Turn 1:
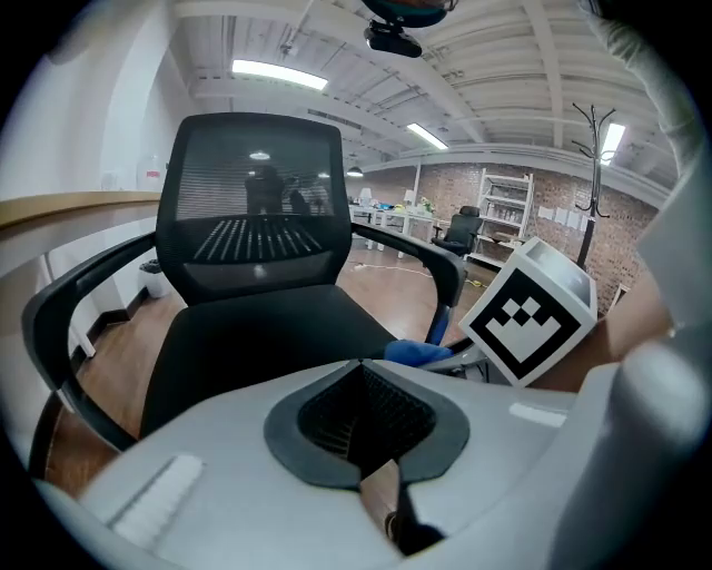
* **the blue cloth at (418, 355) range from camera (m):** 0.20
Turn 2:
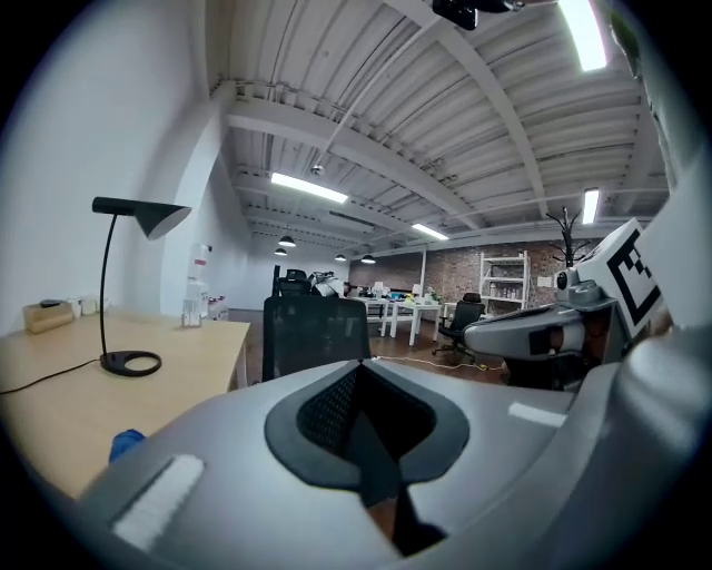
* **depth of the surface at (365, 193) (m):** 3.45
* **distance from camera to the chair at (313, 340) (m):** 0.71
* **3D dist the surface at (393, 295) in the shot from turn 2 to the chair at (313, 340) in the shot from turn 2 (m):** 3.24
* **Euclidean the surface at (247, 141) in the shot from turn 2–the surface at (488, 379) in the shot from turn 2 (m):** 4.85
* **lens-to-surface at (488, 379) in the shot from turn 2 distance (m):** 1.71
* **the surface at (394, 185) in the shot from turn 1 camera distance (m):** 5.12
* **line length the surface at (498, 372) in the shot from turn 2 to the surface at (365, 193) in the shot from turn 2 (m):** 4.09
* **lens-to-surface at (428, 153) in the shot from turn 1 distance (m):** 3.84
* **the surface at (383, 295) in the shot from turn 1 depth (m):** 1.53
